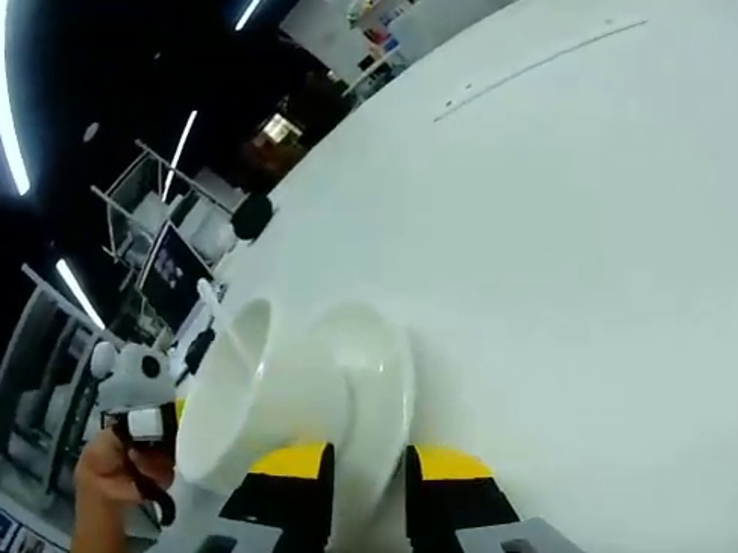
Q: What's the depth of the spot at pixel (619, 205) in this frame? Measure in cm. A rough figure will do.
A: 11 cm.
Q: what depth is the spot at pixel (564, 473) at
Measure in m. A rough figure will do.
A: 0.07 m.
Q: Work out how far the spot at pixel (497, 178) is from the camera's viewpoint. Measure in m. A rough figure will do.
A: 0.19 m.
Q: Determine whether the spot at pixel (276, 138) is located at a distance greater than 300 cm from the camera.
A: Yes.
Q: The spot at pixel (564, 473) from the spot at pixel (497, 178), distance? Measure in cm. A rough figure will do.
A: 17 cm.
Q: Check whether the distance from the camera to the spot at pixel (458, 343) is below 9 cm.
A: No.
